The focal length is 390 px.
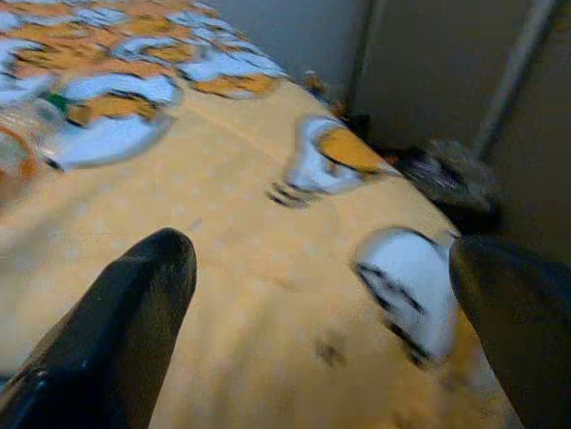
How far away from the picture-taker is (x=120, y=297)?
0.220 feet

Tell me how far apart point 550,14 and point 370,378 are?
962 millimetres

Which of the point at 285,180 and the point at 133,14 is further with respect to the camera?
the point at 133,14

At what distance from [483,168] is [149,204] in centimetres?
93.5

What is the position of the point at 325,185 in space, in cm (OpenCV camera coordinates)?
(3.9, -2.8, 38.5)

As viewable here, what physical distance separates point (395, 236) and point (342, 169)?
102mm

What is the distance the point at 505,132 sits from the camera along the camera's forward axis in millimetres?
988

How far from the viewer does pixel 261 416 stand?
0.868 feet

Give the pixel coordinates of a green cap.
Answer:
(56, 101)

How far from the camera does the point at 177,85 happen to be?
0.533 metres

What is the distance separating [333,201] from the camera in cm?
36.7

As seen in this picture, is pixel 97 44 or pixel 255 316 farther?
pixel 97 44

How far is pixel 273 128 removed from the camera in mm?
463

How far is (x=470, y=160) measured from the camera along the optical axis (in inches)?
39.98

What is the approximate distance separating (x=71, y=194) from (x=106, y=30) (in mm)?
566

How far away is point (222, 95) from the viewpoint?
1.725ft

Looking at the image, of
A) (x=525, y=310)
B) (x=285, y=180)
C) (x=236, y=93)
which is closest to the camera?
(x=525, y=310)

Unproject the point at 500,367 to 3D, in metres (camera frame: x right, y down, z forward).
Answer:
(0.047, 0.033, 0.083)
